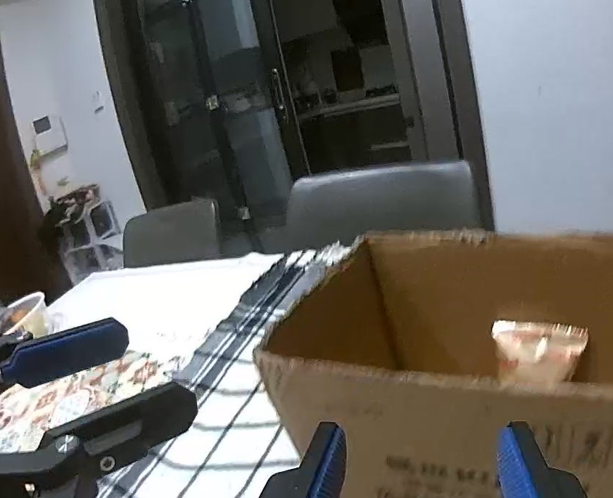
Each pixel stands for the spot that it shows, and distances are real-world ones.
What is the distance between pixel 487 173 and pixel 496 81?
29.8 cm

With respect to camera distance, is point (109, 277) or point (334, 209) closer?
point (334, 209)

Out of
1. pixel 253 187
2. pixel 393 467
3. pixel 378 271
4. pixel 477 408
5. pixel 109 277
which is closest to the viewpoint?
pixel 477 408

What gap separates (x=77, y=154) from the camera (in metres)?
2.217

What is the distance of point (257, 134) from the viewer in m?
1.794

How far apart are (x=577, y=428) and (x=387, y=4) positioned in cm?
166.2

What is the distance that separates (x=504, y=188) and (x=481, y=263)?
3.785 ft

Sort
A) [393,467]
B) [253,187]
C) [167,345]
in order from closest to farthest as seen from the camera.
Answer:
[393,467]
[167,345]
[253,187]

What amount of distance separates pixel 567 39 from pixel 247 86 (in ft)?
3.860

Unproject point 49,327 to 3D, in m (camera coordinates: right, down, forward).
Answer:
(-0.584, 0.144, 0.869)

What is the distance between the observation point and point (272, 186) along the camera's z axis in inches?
73.83

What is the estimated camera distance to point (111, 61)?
1.859 m

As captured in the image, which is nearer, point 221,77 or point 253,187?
point 221,77

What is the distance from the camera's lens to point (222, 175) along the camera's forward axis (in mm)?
1969

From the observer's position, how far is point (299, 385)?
0.698ft

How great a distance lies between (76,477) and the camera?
0.098 metres

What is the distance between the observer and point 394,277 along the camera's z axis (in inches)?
13.05

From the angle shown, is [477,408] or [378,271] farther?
[378,271]

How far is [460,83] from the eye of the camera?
1241 millimetres

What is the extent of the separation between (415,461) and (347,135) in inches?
139.75

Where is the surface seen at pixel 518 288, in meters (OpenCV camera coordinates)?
(0.143, 0.025, 0.279)

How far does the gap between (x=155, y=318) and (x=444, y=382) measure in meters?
0.657

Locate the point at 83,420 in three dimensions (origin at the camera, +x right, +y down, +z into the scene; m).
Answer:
(-0.069, 0.046, 0.114)
